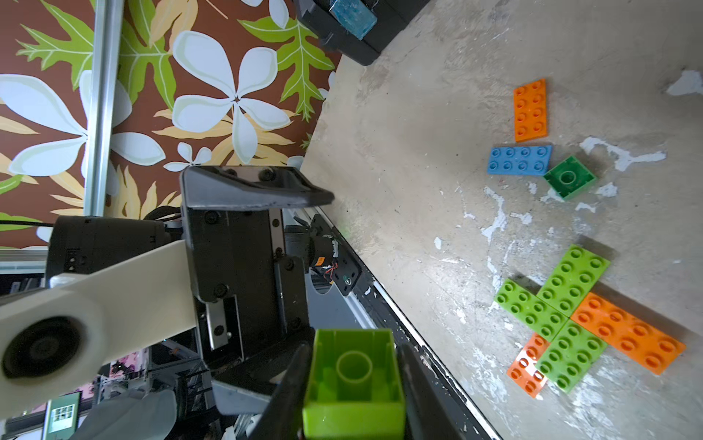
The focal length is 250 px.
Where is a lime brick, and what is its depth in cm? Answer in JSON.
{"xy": [353, 381], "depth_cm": 7.7}
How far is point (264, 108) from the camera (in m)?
0.62
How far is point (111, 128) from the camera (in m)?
0.46
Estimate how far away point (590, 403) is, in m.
0.25
